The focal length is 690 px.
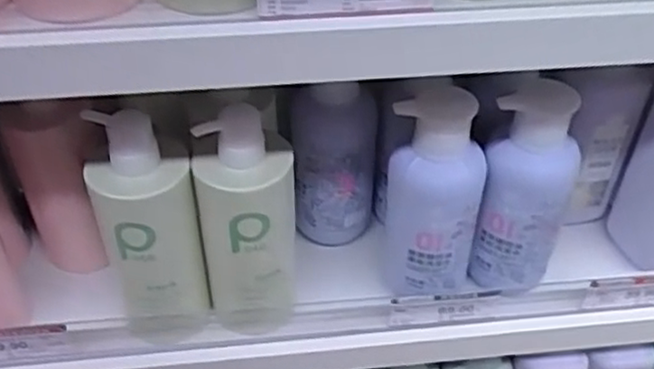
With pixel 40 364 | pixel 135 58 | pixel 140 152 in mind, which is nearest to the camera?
pixel 135 58

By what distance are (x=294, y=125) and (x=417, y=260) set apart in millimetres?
159

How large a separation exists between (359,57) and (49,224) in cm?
37.7

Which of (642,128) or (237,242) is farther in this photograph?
(642,128)

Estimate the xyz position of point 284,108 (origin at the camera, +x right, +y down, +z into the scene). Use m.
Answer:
(-0.037, -0.066, 0.602)

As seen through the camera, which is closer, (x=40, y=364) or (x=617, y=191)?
(x=40, y=364)

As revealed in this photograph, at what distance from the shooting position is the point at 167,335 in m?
0.615

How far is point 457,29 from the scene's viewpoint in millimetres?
403

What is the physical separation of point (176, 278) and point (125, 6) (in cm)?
24.2

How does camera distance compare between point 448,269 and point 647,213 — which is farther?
point 647,213

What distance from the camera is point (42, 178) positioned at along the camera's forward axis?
58.6cm

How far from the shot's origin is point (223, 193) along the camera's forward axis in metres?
0.514

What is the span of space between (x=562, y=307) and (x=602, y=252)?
0.384 feet

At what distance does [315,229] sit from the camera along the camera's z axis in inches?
26.86

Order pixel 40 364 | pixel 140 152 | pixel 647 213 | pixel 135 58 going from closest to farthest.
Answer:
pixel 135 58 < pixel 140 152 < pixel 40 364 < pixel 647 213

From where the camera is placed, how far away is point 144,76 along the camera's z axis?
1.271 feet

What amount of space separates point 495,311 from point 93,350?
0.360 m

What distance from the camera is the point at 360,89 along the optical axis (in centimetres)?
56.8

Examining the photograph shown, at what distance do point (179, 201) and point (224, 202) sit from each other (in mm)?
36

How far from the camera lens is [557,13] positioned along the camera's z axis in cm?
40.6

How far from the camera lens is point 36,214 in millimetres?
630

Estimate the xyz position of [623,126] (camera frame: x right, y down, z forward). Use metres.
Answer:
(0.275, -0.054, 0.642)

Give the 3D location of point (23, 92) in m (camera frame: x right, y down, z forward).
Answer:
(-0.173, -0.052, 0.395)
